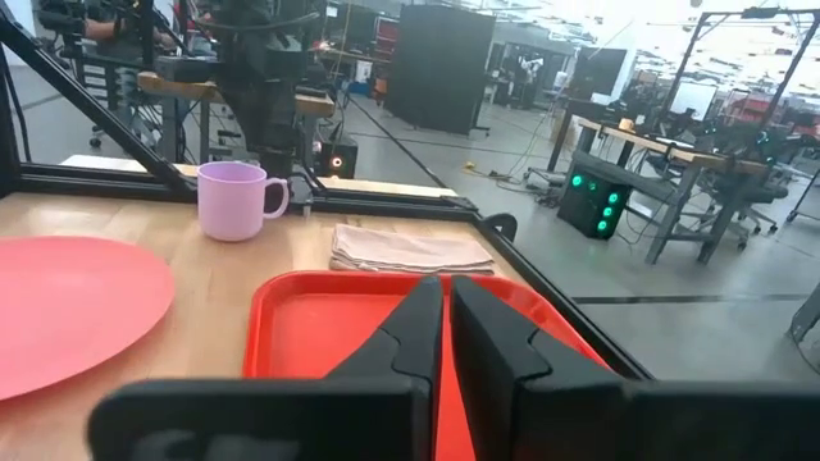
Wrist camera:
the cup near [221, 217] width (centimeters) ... 12.6
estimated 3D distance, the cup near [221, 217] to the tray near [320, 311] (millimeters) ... 200
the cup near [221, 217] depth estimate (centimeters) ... 53.5
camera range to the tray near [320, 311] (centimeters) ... 44.9
